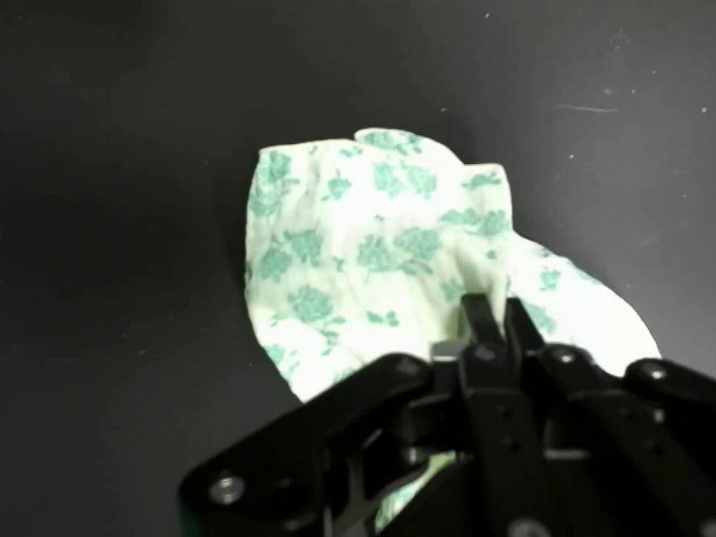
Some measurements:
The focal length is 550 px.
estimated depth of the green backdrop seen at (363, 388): Not in frame
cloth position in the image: (363, 232)
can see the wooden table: No
